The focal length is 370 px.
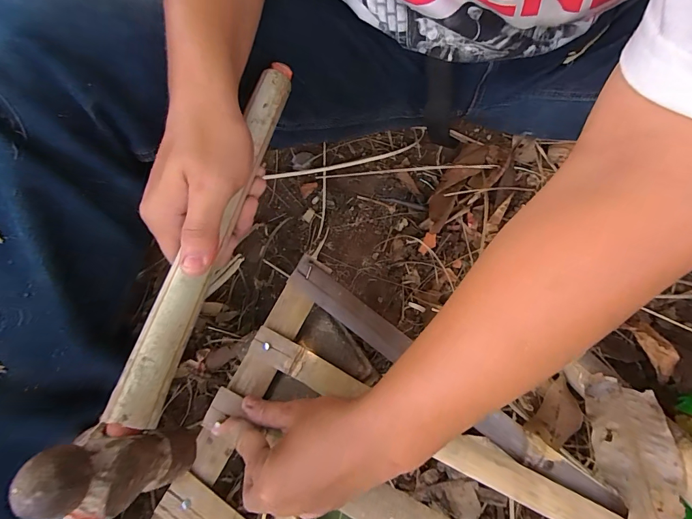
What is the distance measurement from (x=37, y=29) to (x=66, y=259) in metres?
0.154

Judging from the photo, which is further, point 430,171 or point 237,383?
point 430,171

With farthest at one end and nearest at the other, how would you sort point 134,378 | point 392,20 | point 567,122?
1. point 567,122
2. point 392,20
3. point 134,378

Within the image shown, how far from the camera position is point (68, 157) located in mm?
260

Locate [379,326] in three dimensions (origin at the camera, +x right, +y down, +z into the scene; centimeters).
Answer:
(3.1, 5.8, 34.0)

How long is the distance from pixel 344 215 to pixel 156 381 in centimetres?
30.7

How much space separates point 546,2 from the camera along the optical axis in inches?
9.15

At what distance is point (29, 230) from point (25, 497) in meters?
0.175

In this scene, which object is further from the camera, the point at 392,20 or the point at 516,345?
the point at 392,20

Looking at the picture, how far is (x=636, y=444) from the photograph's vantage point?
320 mm

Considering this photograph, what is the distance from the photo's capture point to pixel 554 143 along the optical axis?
490 mm

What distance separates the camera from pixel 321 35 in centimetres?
32.3

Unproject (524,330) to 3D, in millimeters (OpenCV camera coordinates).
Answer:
(86, 33, 181)

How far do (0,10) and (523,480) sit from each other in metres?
0.496

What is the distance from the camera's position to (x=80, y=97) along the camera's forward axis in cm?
25.4

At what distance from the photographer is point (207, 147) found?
0.211 metres

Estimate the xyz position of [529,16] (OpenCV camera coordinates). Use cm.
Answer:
(12.8, -17.0, 24.5)

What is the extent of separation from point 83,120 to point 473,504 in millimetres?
455

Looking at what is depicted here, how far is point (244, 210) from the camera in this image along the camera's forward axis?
0.837 ft

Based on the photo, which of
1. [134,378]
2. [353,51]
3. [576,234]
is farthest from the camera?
[353,51]

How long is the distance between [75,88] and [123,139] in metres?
0.042

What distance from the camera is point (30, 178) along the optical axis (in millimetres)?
251

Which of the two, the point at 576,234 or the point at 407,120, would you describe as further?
the point at 407,120
